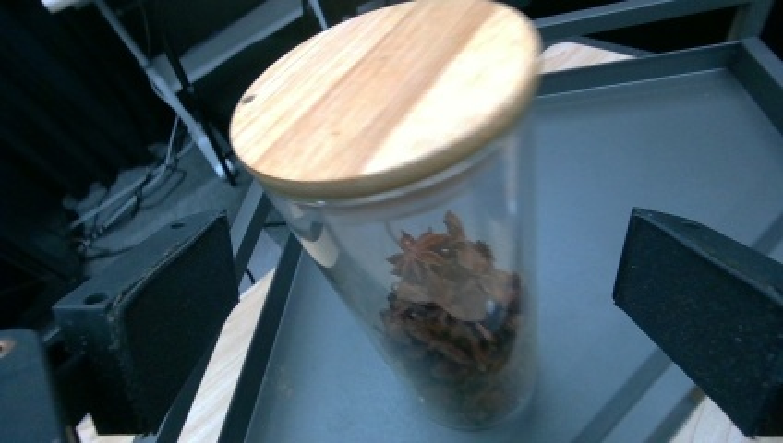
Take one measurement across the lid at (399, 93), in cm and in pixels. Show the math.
Physical size ≈ 6.9 cm
Edges: (234, 149), (537, 48)
Size in the image = √((537 - 234)² + (149 - 48)²) = 319 px
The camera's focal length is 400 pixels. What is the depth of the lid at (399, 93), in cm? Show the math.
Distance = focal length × physical size / size in the image = 400 × 6.9 / 319 = 8.7 cm
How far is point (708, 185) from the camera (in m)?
0.227
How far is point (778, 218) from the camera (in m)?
0.204
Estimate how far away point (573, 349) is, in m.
0.192
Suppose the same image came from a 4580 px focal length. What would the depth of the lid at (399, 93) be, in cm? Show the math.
Distance = focal length × physical size / size in the image = 4580 × 6.9 / 319 = 99.1 cm
